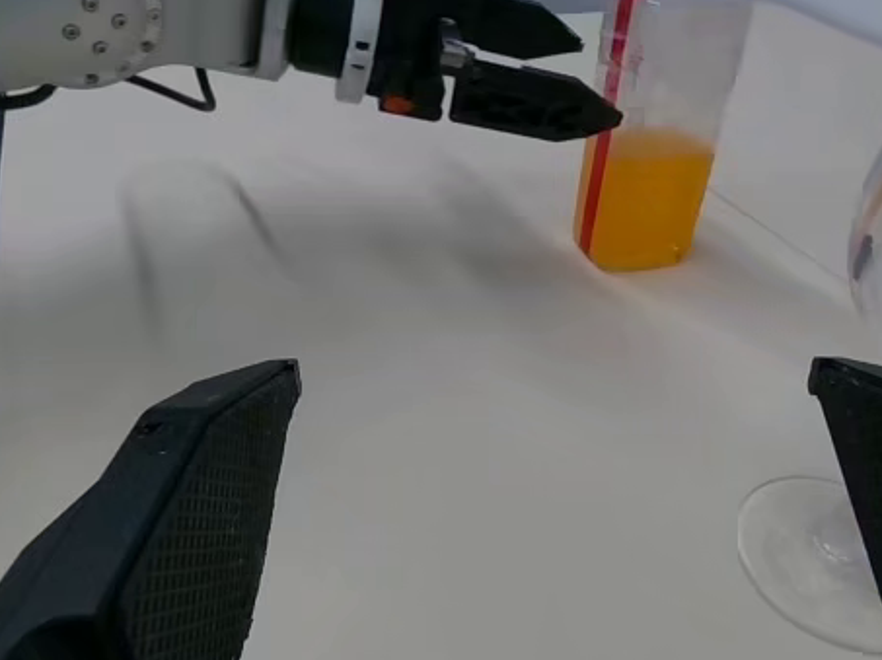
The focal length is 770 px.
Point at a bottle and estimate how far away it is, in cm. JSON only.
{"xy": [676, 22], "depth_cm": 29.9}
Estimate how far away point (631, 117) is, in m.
0.324
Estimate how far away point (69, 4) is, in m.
0.259
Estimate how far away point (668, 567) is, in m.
0.234
